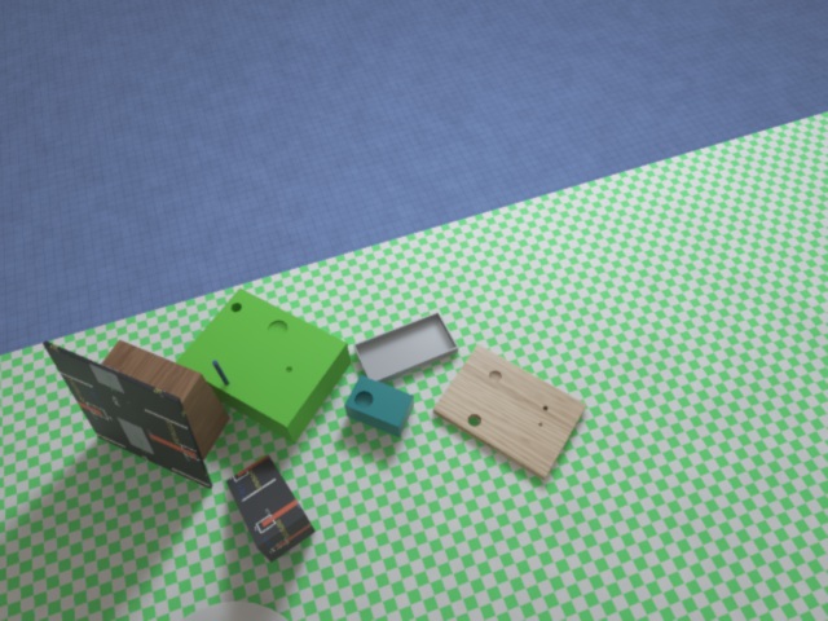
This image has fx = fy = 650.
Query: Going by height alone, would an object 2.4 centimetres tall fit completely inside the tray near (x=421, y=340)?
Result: no
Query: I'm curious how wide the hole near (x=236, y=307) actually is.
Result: 1.5 centimetres
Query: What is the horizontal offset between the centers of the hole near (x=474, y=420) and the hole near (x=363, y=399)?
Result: 13.7 centimetres
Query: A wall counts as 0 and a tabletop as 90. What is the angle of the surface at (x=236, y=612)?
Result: 78 degrees
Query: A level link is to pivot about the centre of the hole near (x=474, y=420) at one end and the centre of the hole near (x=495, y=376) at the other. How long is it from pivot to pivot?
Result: 6.7 centimetres
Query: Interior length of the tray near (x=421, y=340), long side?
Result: 12.2 centimetres
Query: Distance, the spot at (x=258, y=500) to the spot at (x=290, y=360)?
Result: 17.0 centimetres
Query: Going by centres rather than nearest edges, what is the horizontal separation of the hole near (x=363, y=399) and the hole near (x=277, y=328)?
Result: 14.3 centimetres
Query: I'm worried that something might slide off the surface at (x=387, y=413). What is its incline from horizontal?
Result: 1 degree
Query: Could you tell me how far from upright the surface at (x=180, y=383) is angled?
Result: 90 degrees
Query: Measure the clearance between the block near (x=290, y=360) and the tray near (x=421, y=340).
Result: 1.0 centimetres
